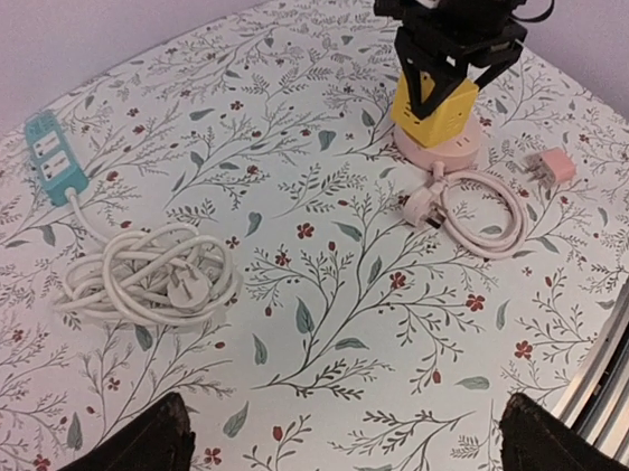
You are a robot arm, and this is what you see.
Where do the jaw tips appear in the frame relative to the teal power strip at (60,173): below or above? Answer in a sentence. The jaw tips appear below the teal power strip at (60,173) in the frame.
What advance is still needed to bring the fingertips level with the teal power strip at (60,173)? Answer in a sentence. Looking down the gripper's axis, the fingertips are behind the teal power strip at (60,173) by 10 inches.
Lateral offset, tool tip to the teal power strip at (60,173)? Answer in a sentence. Measured sideways from the fingers, the position of the teal power strip at (60,173) is 12 inches to the left.
